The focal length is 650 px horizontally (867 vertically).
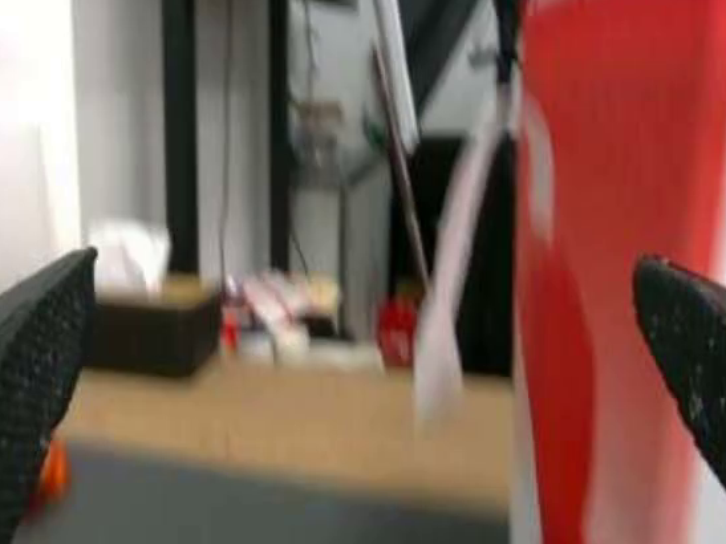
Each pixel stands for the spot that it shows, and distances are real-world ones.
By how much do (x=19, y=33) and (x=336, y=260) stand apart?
1177 millimetres

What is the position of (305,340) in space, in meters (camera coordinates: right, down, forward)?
(-0.115, 0.101, 1.277)

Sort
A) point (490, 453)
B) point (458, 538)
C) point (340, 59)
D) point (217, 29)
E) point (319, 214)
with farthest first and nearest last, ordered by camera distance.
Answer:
point (340, 59), point (319, 214), point (217, 29), point (490, 453), point (458, 538)

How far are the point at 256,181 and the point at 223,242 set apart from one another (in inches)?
7.01

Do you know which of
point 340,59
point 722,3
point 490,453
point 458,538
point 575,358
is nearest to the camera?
point 722,3

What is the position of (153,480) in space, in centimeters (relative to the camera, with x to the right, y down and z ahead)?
(-18.3, 13.7, 55.3)

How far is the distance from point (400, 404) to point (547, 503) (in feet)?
1.54

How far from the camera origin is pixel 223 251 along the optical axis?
50.14 inches

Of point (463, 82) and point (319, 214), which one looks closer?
point (319, 214)

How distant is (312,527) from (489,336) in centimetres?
191.6

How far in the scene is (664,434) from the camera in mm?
166

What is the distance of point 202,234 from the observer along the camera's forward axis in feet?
3.80

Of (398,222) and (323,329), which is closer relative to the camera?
(323,329)

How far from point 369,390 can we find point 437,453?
0.423 ft

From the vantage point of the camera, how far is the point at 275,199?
1.48 m

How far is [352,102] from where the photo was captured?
269.2 cm

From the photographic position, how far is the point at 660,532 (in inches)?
6.68

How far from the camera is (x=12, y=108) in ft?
2.77

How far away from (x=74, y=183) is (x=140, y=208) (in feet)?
0.53

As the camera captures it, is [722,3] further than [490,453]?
No

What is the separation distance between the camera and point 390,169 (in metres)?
2.71

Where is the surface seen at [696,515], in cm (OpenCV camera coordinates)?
(8.1, 4.5, 16.7)

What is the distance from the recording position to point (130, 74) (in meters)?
0.96
